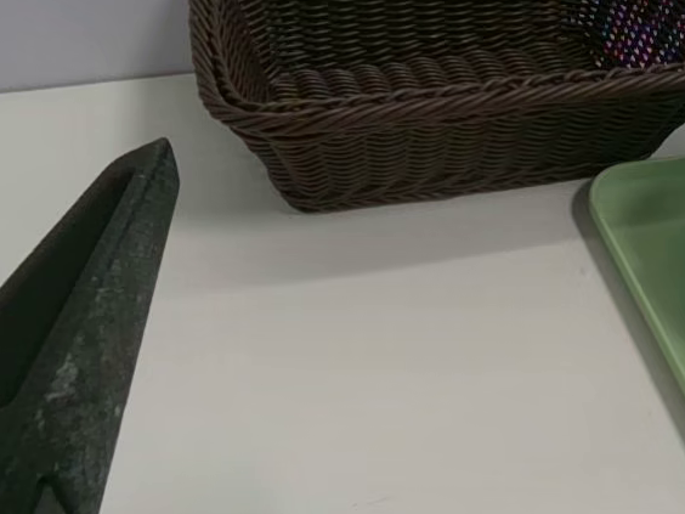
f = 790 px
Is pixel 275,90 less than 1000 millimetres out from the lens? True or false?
True.
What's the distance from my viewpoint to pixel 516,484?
Roughly 342 millimetres.
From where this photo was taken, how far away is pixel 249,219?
Roughly 460 millimetres.
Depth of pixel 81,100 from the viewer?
Roughly 548 millimetres.
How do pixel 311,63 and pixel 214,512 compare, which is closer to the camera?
Pixel 214,512.
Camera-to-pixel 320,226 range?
Roughly 453 millimetres.
